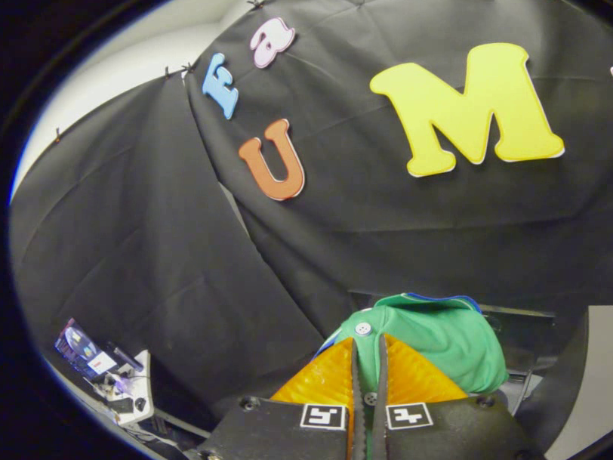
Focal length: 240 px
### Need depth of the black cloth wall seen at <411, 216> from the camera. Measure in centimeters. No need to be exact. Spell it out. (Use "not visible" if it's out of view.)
Sixty-one centimetres

